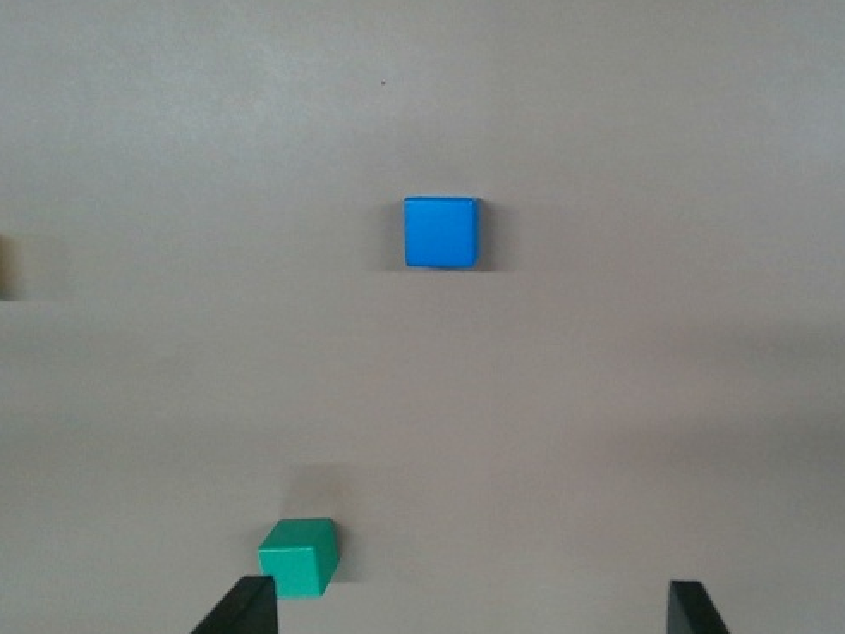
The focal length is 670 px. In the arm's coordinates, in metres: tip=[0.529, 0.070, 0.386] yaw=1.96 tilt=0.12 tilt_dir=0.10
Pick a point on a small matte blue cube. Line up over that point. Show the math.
Small matte blue cube: at (440, 224)
Spot straight below the gripper: (520, 319)
Error right in the image ≈ -0.055 m
Error up in the image ≈ 0.080 m
Image right, in the arm's axes = (cos(yaw), sin(yaw)) = (cos(1.96), sin(1.96)) = (-0.379, 0.925)
Image up, in the arm's axes = (-sin(yaw), cos(yaw)) = (-0.925, -0.379)
Move = error right · image right + error up · image up = -0.055 · (-0.379, 0.925) + 0.080 · (-0.925, -0.379) = (-0.053, -0.081) m
Goal = tip + move = (0.529, 0.070) + (-0.053, -0.081) = (0.476, -0.011) m
Length of the move = √((-0.053)² + (-0.081)²) = 0.097 m
Already lined up (within 0.02 m)? 0.097 ≥ 0.02, so no
